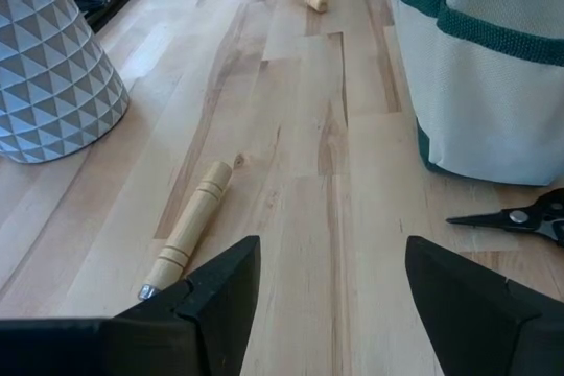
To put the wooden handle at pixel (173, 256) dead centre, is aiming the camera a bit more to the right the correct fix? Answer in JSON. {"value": "no"}
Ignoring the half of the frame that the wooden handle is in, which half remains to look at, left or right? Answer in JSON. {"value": "right"}
